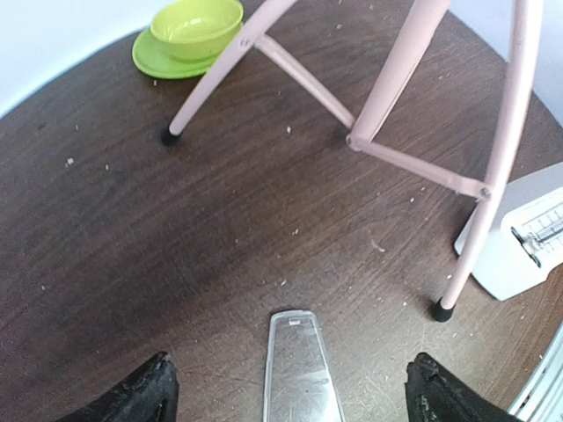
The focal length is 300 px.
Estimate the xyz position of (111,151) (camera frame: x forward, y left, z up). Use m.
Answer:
(0.280, 0.195, 0.075)

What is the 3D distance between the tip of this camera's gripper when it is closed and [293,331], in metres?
0.157

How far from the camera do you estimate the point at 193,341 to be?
231 millimetres

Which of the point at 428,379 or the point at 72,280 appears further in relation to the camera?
the point at 72,280

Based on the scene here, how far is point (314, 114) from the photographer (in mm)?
320

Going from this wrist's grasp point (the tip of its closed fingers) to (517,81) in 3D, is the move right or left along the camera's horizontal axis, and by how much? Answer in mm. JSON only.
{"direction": "right", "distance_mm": 109}

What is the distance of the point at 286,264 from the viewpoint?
26.2cm

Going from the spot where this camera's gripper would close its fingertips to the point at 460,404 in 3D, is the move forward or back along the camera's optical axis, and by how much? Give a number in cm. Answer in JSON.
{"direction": "back", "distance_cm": 3.5}

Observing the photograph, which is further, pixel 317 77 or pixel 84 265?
pixel 317 77

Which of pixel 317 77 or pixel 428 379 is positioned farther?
pixel 317 77

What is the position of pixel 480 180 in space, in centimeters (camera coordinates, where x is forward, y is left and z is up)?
(31.9, -24.2, 4.9)

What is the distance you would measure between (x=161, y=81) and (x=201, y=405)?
35.7cm

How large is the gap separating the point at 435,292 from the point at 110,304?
1.027 ft

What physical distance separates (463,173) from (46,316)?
492 millimetres

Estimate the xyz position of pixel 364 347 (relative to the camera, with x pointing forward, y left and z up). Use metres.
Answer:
(0.244, -0.068, -0.115)

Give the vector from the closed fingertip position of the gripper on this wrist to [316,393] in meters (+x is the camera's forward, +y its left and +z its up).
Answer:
(0.134, -0.023, -0.098)

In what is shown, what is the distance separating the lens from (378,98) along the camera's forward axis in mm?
207

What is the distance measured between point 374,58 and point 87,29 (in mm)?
425

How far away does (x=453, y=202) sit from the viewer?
0.304m

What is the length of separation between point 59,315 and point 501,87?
0.710 meters

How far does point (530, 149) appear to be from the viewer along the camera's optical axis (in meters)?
0.357

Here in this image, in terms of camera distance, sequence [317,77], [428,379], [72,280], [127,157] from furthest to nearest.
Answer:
[317,77]
[127,157]
[72,280]
[428,379]

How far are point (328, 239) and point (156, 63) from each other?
0.973ft

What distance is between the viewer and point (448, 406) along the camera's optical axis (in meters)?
0.063

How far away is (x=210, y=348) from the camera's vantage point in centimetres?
23.1

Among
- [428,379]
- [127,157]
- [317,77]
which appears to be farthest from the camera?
[317,77]

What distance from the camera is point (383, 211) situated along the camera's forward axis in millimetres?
290
